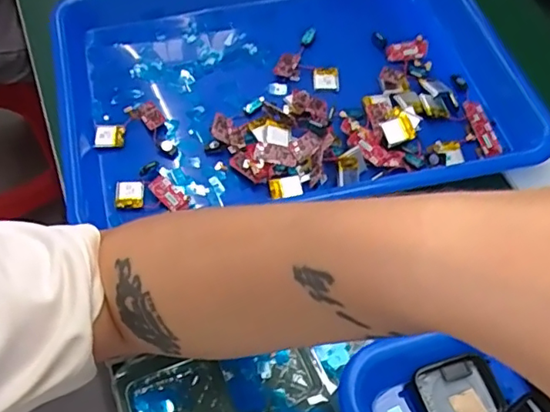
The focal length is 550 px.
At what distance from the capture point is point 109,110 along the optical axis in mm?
415

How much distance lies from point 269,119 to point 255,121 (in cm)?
1.1

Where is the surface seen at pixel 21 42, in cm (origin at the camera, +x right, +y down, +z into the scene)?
(-38.8, -24.6, 83.3)

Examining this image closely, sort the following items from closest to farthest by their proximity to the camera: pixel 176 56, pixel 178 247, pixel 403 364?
pixel 178 247 → pixel 403 364 → pixel 176 56

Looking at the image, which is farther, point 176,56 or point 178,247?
point 176,56

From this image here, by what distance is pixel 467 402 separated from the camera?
0.289 meters

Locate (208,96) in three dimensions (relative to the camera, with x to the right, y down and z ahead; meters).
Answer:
(-0.052, -0.081, 0.422)

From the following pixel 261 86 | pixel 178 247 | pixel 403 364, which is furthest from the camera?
pixel 261 86

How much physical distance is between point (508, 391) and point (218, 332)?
176 millimetres

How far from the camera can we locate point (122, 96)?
0.421 m

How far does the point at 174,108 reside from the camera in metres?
0.414

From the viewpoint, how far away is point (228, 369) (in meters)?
0.307

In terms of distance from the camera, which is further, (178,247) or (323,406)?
(323,406)

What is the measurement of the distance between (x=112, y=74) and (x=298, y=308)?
331mm

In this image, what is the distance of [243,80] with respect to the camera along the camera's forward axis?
42.4 cm

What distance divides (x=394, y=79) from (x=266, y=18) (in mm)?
136

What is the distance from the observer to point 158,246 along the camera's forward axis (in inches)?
8.75

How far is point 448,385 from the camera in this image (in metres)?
0.291

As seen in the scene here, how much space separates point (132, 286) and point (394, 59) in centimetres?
29.9

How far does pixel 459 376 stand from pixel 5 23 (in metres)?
0.849

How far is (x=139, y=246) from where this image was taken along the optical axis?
233 mm

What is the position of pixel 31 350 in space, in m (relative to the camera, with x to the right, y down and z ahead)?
(-0.100, 0.059, 0.213)
